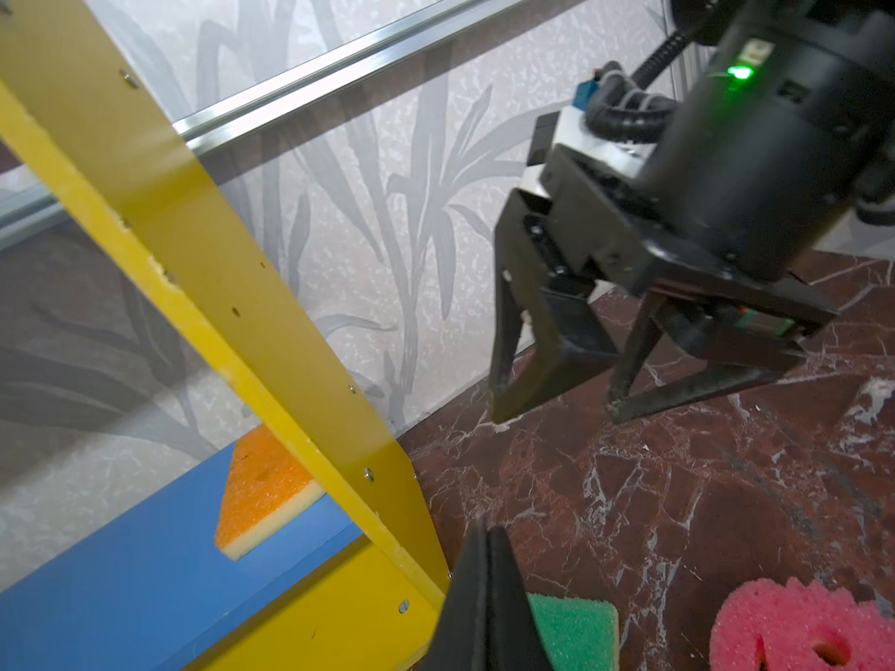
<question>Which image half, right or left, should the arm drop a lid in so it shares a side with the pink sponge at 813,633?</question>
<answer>Right.</answer>
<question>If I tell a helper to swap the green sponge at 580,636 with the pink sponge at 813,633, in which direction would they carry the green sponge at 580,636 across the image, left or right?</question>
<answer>Right.</answer>
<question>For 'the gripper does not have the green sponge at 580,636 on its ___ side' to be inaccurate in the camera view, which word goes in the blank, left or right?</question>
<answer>Right.</answer>
